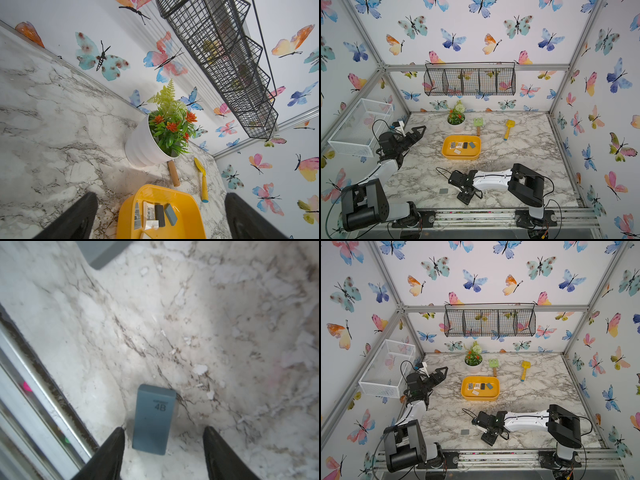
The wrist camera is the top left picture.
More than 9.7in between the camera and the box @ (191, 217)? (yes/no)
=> Yes.
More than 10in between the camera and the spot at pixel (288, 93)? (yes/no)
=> Yes.
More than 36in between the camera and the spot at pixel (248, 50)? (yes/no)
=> No.
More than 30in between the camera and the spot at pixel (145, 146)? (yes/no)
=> No.
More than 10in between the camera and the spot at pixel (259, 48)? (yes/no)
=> Yes.
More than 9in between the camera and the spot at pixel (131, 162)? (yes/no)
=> Yes.
